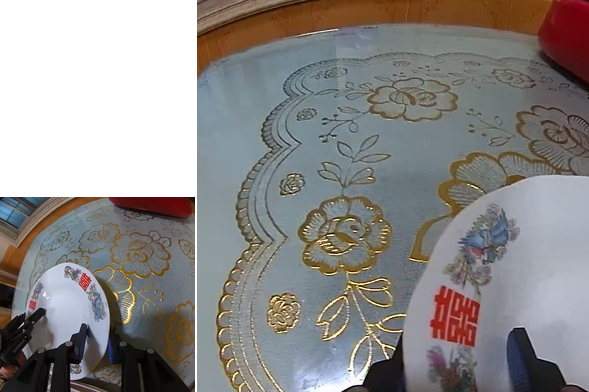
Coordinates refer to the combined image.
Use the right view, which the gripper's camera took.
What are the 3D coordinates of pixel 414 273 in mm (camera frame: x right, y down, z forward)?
(11, 40, 150)

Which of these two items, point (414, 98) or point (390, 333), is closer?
point (390, 333)

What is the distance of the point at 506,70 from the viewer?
34.4 centimetres

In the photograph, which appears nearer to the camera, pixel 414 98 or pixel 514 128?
pixel 514 128

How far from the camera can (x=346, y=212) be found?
181 millimetres

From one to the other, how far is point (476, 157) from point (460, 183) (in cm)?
3.3

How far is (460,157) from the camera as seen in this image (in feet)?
0.700

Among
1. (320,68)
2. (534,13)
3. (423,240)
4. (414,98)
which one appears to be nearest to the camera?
(423,240)

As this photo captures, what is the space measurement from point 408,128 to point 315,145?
0.246 ft

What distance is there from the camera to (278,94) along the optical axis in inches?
12.07

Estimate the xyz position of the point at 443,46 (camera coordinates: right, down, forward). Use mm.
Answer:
(60, -223, 399)

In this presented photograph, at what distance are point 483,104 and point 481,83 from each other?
5.1 centimetres

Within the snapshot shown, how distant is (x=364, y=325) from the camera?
132 mm

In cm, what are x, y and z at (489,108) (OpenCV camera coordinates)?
(8.6, -8.7, 26.7)

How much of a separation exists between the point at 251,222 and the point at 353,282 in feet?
0.281

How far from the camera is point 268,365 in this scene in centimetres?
11.9

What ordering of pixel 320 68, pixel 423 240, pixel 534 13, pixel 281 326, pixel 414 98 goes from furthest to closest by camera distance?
1. pixel 534 13
2. pixel 320 68
3. pixel 414 98
4. pixel 423 240
5. pixel 281 326

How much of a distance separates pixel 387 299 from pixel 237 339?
85 millimetres

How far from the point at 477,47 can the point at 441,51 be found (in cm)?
6.8

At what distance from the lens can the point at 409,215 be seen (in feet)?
0.581

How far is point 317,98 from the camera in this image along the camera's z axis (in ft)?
0.947

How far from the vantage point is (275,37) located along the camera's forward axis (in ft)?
3.184

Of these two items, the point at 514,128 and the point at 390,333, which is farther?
the point at 514,128
